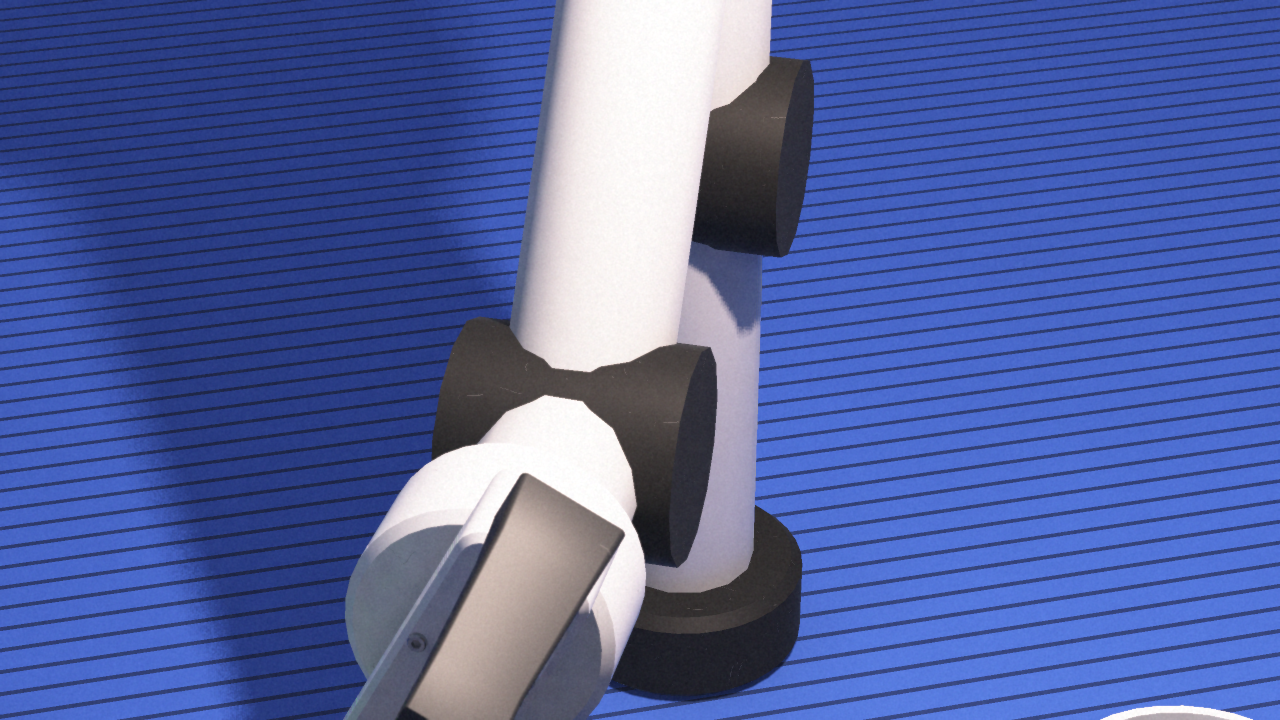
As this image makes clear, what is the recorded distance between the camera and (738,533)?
102.5 centimetres

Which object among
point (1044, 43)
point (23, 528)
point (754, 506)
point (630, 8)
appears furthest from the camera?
point (1044, 43)

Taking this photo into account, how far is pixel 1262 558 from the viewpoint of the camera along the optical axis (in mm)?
1104

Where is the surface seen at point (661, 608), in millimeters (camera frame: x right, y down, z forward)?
(7, 86, 1020)

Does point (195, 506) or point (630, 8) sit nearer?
point (630, 8)

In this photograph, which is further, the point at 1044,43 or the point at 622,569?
the point at 1044,43

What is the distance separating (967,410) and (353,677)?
0.948ft

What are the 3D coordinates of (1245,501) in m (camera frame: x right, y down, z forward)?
(0.233, 0.054, 1.135)

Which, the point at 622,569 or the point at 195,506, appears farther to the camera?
the point at 195,506

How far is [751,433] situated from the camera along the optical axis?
100.8cm

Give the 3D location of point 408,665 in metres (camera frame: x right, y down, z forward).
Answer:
(-0.057, 0.075, 0.728)

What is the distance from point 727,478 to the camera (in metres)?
1.007

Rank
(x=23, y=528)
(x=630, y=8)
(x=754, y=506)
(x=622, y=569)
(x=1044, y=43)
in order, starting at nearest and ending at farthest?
(x=622, y=569) → (x=630, y=8) → (x=754, y=506) → (x=23, y=528) → (x=1044, y=43)

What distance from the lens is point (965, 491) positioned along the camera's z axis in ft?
3.739

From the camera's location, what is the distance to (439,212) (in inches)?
51.86

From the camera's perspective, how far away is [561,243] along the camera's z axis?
33.19 inches

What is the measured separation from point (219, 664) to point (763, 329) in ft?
0.987

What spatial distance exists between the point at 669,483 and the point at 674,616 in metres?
0.196

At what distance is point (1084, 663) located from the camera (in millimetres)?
1052

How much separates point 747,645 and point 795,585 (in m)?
0.029

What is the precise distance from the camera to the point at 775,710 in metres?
1.029

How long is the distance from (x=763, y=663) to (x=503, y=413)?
0.233 meters

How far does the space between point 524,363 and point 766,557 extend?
0.227 m
